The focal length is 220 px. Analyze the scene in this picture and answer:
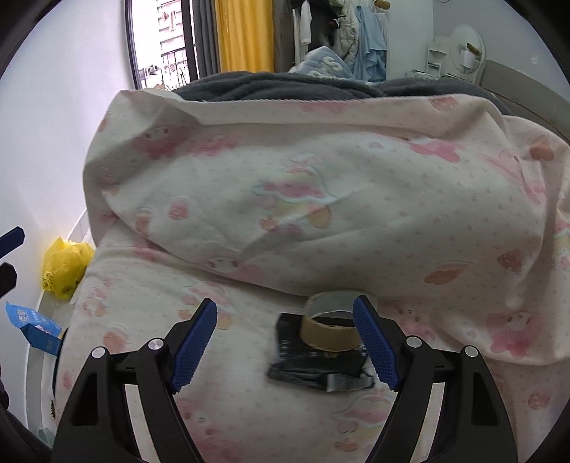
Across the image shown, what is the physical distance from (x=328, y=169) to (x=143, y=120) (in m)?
0.232

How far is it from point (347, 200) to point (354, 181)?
0.013 m

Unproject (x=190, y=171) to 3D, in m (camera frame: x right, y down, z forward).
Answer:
(-0.087, -0.064, 0.183)

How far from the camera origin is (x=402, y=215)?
11.1cm

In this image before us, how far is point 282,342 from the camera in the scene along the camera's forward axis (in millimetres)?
133

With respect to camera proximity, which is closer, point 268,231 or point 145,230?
point 268,231

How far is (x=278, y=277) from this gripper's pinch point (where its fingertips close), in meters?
0.032

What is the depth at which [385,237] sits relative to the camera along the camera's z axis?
0.117 meters

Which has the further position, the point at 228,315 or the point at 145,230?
the point at 145,230

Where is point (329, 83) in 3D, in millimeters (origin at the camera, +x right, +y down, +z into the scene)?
(60, -206, 230)

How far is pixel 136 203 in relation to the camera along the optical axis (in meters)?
0.205

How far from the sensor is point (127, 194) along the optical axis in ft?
0.718

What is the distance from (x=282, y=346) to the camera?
13.0 cm

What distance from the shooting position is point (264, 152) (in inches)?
6.31

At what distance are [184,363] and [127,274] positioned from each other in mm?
179

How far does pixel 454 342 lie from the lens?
0.137 meters

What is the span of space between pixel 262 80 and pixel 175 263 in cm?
23.9

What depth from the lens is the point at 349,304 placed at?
14.5 centimetres

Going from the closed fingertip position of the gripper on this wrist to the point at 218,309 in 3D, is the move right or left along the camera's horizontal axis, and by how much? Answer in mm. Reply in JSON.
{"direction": "left", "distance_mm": 57}

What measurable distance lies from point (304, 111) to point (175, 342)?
0.163 m

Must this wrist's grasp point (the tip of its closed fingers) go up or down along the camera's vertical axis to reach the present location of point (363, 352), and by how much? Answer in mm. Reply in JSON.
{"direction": "down", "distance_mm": 37}

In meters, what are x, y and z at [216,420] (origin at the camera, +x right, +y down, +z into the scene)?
(-0.047, 0.123, 0.107)

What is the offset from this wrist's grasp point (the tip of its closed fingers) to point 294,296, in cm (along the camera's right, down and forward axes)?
(0.8, 1.2, 5.3)

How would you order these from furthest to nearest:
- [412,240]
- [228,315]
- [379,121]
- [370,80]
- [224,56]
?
1. [370,80]
2. [224,56]
3. [228,315]
4. [379,121]
5. [412,240]

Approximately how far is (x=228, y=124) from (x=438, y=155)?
0.191 meters

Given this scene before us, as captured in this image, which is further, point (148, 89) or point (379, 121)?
point (148, 89)

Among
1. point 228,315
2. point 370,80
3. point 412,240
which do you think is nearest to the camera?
point 412,240
